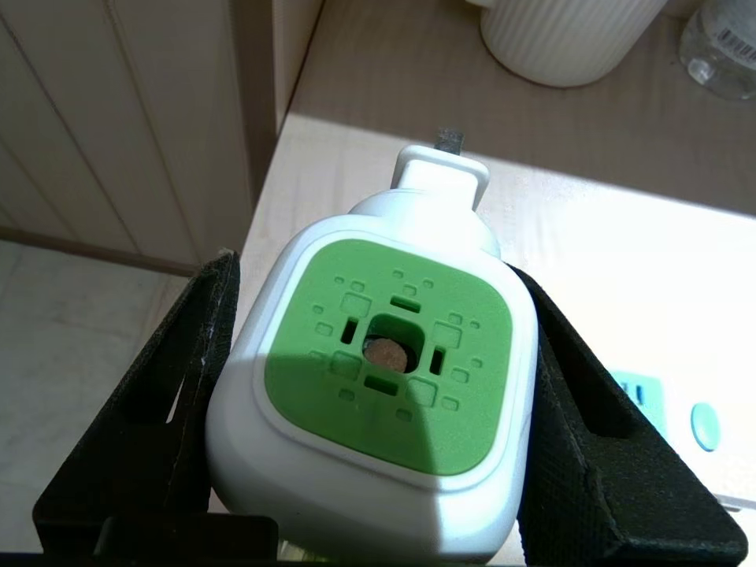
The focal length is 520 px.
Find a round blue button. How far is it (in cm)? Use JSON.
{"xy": [704, 414], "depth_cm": 20.4}
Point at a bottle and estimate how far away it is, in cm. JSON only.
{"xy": [750, 38], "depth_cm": 28.2}
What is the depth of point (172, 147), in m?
0.703
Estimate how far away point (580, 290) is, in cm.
25.7
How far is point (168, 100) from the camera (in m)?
0.615
